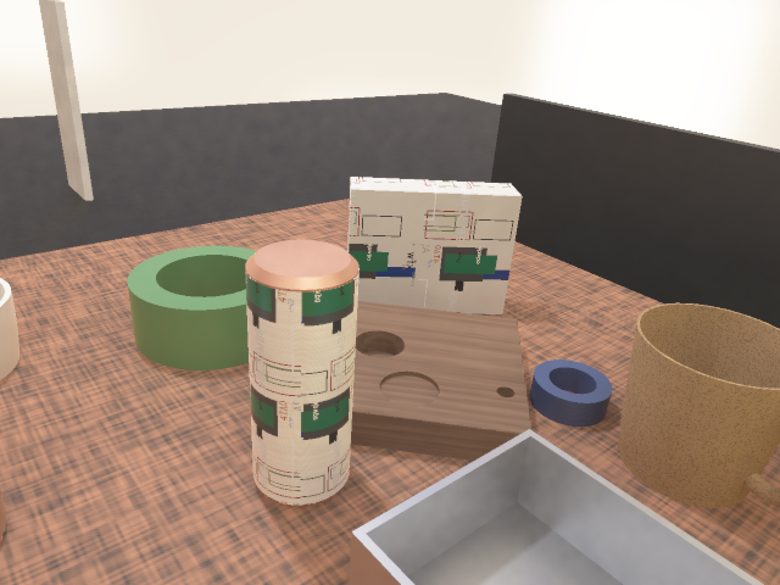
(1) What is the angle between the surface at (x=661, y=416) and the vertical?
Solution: Approx. 6°
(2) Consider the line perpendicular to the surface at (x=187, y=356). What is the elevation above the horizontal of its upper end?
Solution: Approx. 0°
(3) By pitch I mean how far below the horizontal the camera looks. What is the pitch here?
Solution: Approx. 26°
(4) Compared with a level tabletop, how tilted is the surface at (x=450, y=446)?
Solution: Approx. 90°
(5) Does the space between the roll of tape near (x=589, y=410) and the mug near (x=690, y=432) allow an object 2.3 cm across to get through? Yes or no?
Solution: No
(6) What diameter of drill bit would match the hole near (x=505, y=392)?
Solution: Approx. 1.2 cm
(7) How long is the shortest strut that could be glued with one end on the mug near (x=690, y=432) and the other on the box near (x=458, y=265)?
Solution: Approx. 15.2 cm
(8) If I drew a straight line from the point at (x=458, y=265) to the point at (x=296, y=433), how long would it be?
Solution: Approx. 25.6 cm
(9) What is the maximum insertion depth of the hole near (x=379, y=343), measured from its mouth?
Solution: Approx. 1.7 cm
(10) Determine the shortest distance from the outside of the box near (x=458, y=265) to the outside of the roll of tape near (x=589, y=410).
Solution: Approx. 10.2 cm
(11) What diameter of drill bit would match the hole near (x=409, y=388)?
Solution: Approx. 3.8 cm
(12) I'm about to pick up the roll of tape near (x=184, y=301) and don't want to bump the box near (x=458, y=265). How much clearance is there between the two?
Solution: Approx. 5.4 cm
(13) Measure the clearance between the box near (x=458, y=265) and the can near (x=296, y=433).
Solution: Approx. 17.4 cm
